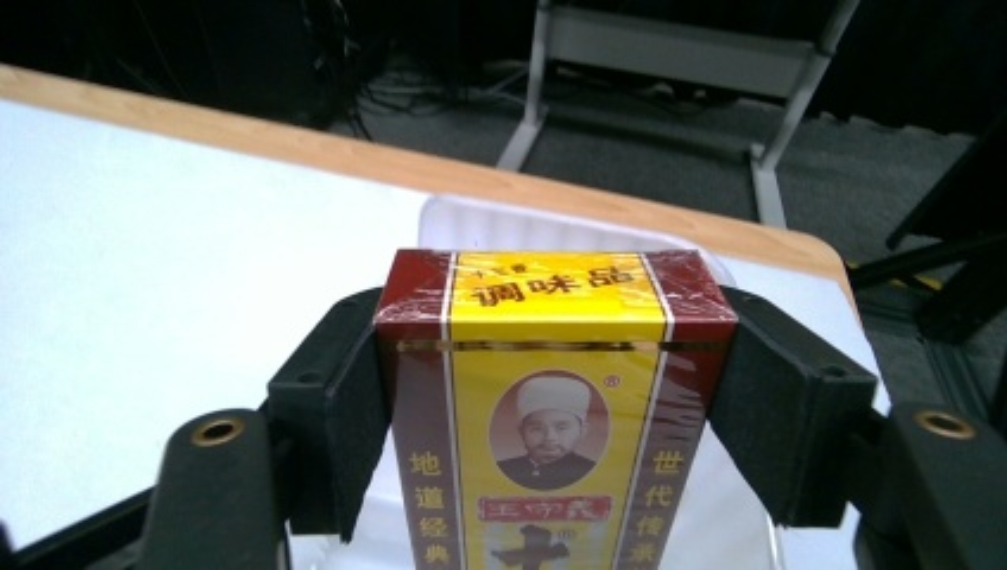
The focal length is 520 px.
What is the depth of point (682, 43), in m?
1.477
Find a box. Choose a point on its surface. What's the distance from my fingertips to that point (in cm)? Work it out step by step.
Where the fingertips would meet: pixel (543, 314), depth ~ 11.2 cm
Box: pixel (554, 350), depth ~ 8.4 cm
Forward = object depth - fingertip depth = 8.4 - 11.2 = -2.8 cm
Right of the fingertips ~ 0.0 cm
Down from the fingertips ~ 0.4 cm
Straight-line distance = sqrt(forward**2 + right**2 + down**2) = sqrt((-2.8)**2 + 0.0**2 + 0.4**2) = 2.8 cm
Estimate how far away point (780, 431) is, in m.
0.074
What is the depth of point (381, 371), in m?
0.085
